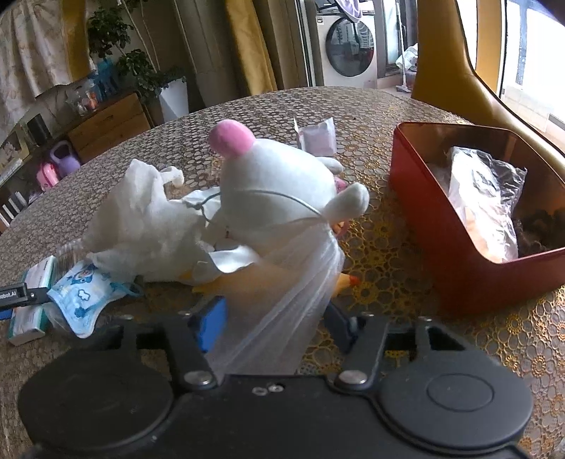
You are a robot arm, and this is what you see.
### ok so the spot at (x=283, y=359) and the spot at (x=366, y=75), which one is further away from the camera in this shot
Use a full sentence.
From the camera's viewpoint, the farther of the spot at (x=283, y=359) and the spot at (x=366, y=75) is the spot at (x=366, y=75).

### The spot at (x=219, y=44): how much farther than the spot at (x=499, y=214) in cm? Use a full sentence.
Seen from the camera, the spot at (x=219, y=44) lies further off than the spot at (x=499, y=214) by about 102.0 cm.

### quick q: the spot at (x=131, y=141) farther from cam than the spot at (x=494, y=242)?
yes

